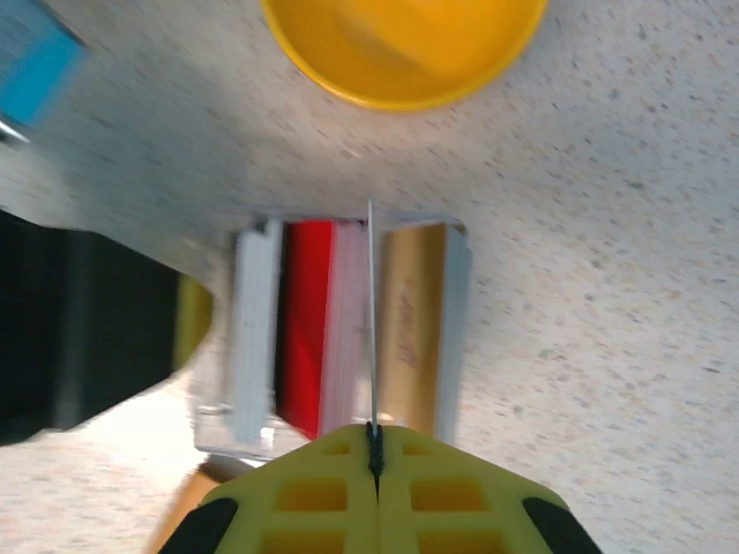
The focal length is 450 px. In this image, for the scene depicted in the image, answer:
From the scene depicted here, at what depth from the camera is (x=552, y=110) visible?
22.5cm

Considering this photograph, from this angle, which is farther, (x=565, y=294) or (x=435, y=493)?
(x=565, y=294)

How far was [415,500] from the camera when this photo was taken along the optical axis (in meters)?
0.07

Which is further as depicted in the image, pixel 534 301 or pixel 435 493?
pixel 534 301

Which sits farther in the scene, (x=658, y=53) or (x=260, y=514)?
(x=658, y=53)

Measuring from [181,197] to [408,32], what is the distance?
138mm

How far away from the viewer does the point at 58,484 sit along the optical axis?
23.4 centimetres

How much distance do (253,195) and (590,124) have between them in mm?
173

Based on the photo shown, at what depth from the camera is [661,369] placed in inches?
9.08

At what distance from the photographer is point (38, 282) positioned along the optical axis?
0.13 metres

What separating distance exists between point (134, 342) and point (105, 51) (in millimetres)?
168

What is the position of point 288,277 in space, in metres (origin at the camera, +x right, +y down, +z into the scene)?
(-0.035, -0.002, 0.193)

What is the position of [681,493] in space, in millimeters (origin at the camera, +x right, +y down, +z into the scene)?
(162, 111, 234)

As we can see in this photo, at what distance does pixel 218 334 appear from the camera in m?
0.23

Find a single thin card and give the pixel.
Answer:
[371,312]

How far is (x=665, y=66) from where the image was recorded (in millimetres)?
223

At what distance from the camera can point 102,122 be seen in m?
0.23

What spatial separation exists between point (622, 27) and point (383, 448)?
0.24 m
